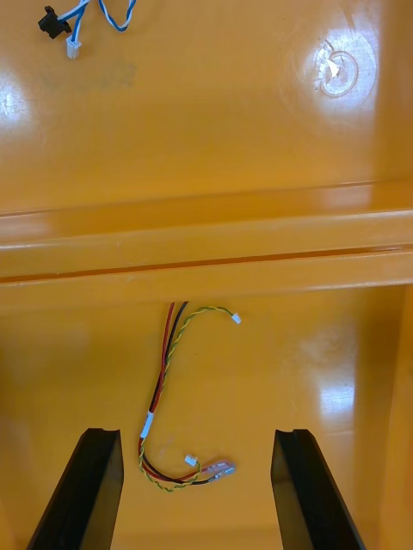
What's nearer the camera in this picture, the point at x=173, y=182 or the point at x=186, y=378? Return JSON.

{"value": "point at x=173, y=182"}

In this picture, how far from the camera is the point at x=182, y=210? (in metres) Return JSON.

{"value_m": 0.169}

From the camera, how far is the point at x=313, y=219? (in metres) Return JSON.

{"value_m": 0.135}

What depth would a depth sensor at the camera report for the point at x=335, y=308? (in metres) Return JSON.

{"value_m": 0.218}

